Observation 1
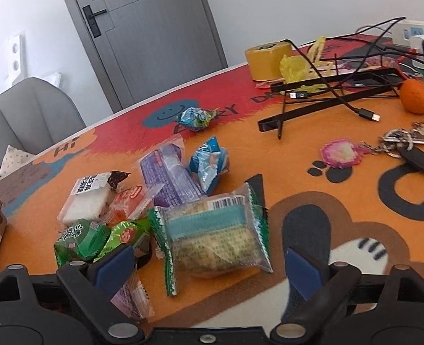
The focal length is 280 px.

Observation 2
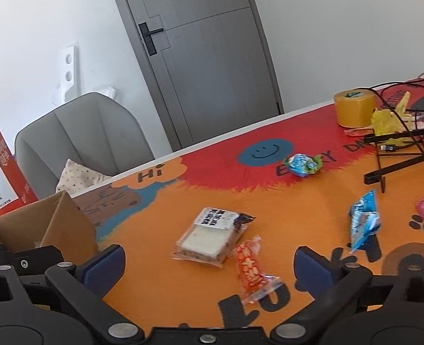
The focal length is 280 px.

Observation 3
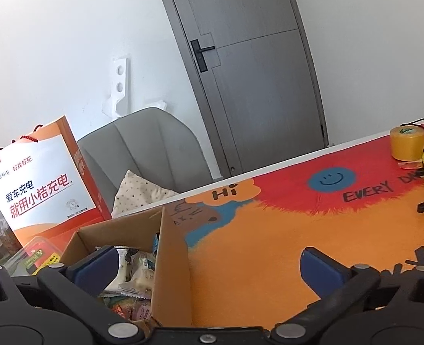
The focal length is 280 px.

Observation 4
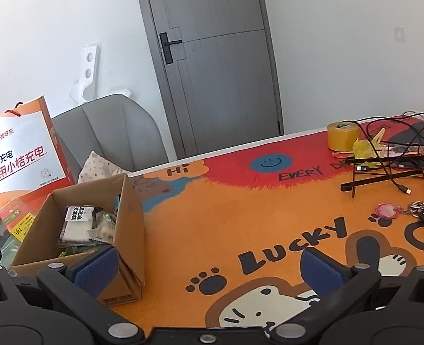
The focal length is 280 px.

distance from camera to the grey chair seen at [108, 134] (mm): 1087
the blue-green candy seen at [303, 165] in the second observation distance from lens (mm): 362
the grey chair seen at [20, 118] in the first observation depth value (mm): 839
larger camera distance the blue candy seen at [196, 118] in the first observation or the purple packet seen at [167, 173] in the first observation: blue candy
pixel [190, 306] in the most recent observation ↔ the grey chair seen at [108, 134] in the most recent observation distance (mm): 913
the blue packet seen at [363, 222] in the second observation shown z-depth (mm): 238
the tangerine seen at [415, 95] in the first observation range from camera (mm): 244
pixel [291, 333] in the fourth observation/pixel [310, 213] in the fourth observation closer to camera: pixel [291, 333] in the fourth observation
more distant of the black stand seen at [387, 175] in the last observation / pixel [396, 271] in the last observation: black stand seen at [387, 175] in the last observation
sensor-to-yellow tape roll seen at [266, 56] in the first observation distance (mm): 416
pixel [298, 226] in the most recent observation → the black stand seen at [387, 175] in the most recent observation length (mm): 212
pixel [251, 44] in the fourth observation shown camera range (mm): 1943
